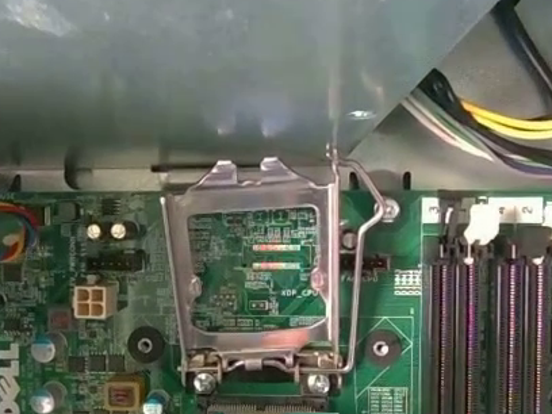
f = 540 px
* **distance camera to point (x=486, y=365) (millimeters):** 165
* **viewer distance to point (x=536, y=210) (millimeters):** 166
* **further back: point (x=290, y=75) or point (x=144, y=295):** point (x=144, y=295)
